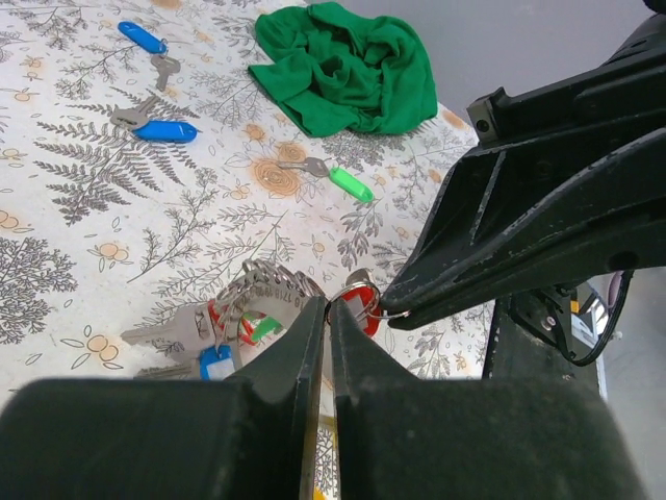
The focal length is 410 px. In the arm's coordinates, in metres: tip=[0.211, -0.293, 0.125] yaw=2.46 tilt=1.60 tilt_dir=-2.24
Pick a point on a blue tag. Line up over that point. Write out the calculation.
Blue tag: pixel (215, 365)
Where the gripper would land: (237, 409)
Error right in the picture ≈ -0.023 m
Error up in the picture ≈ 0.002 m
Picture right, in the arm's axes = (cos(yaw), sin(yaw)) = (cos(2.46), sin(2.46)) = (-0.777, 0.630)
Picture up, in the arm's axes = (-sin(yaw), cos(yaw)) = (-0.630, -0.777)
Move = error right · picture right + error up · picture up = -0.023 · (-0.777, 0.630) + 0.002 · (-0.630, -0.777) = (0.017, -0.016) m
Goal = tip + move = (0.211, -0.293) + (0.017, -0.016) = (0.228, -0.309) m
Distance to move = √(0.017² + (-0.016)²) = 0.023 m
Already lined up (within 0.02 m)? 0.023 ≥ 0.02, so no
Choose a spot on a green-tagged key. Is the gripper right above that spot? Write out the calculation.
Green-tagged key: pixel (340, 177)
Where the gripper would land: (237, 409)
Error right in the picture ≈ 0.060 m
Error up in the picture ≈ 0.225 m
Picture right, in the arm's axes = (cos(yaw), sin(yaw)) = (cos(2.46), sin(2.46)) = (-0.777, 0.630)
Picture up, in the arm's axes = (-sin(yaw), cos(yaw)) = (-0.630, -0.777)
Move = error right · picture right + error up · picture up = 0.060 · (-0.777, 0.630) + 0.225 · (-0.630, -0.777) = (-0.188, -0.137) m
Goal = tip + move = (0.211, -0.293) + (-0.188, -0.137) = (0.023, -0.430) m
Distance to move = √((-0.188)² + (-0.137)²) = 0.233 m
Lined up (within 0.02 m)? 0.233 ≥ 0.02, so no
